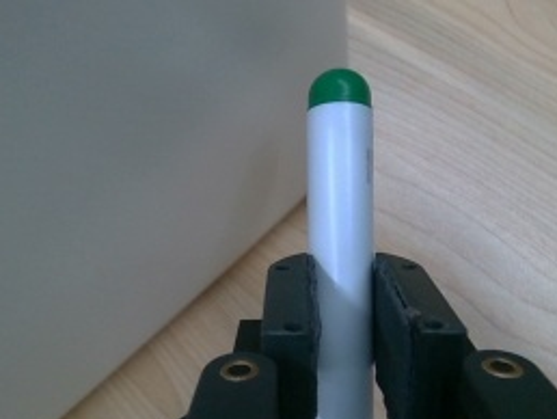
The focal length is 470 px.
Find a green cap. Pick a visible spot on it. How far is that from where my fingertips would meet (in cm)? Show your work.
Where the fingertips would meet: at (338, 286), depth ≈ 11.2 cm
Green cap: at (337, 87), depth ≈ 9.7 cm
Forward = object depth - fingertip depth = 9.7 - 11.2 = -1.5 cm
Right of the fingertips ≈ -0.1 cm
Down from the fingertips ≈ -4.2 cm
Total distance = sqrt(forward^2 + right^2 + down^2) = sqrt((-1.5)^2 + (-0.1)^2 + (-4.2)^2) = 4.5 cm
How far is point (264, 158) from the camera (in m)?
0.144
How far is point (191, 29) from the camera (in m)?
0.090
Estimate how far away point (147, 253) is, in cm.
13.5
